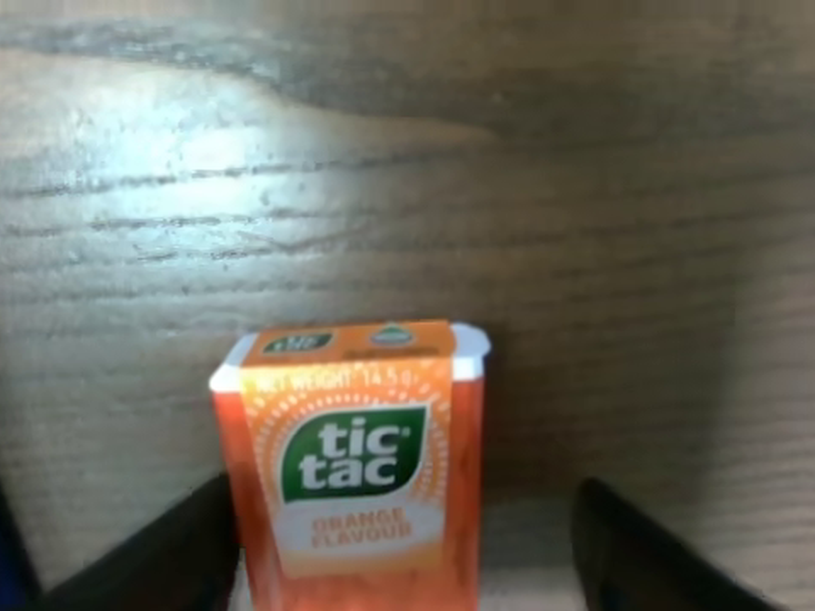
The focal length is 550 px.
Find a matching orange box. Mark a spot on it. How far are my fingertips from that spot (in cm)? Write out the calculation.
Where the fingertips would meet: pixel (398, 510), depth ~ 9.6 cm
Matching orange box: pixel (347, 401), depth ~ 7.5 cm
Ahead = object depth - fingertip depth = 7.5 - 9.6 = -2.1 cm
Right of the fingertips ~ -0.7 cm
Down from the fingertips ~ -2.3 cm
Total distance = sqrt(ahead**2 + right**2 + down**2) = sqrt((-2.1)**2 + (-0.7)**2 + (-2.3)**2) = 3.2 cm
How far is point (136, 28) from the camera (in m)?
0.076
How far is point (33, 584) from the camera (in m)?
0.102
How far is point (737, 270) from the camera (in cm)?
9.0
